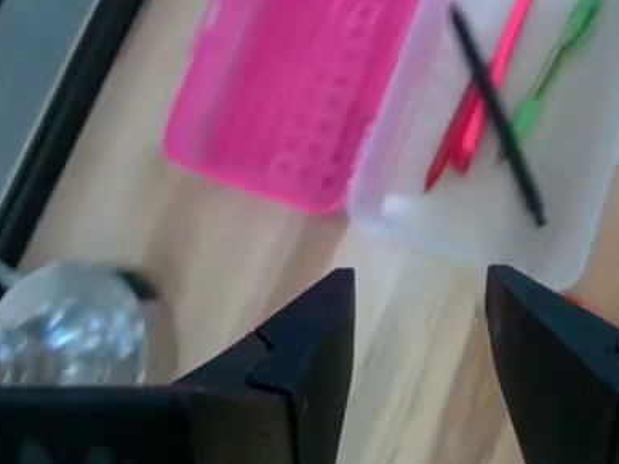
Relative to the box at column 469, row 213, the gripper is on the left.
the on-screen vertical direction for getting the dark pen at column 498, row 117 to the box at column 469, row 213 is down
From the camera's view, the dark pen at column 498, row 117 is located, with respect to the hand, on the right.
